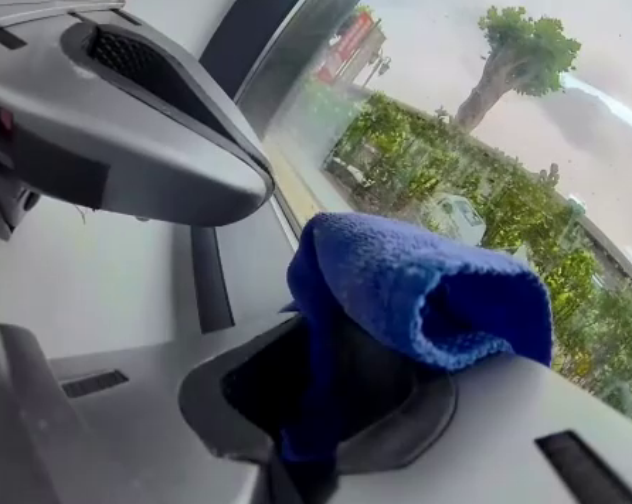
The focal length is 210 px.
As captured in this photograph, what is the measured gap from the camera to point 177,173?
0.04 m

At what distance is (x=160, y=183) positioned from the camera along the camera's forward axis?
1.65 inches

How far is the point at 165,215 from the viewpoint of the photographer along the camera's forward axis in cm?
4.9

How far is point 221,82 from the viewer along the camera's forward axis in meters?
0.40

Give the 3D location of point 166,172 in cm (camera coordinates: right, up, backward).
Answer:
(-3.5, 1.7, -4.1)

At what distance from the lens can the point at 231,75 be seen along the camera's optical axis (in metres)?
0.39

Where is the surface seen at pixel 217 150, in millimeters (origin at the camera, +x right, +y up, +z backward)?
(-29, 28, -53)

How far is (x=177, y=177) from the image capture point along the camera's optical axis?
1.72 inches

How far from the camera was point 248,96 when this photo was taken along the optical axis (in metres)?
0.46

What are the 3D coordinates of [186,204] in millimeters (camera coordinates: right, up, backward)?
(-35, 11, -51)

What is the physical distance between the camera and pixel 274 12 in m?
0.29

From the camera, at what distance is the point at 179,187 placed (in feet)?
0.15
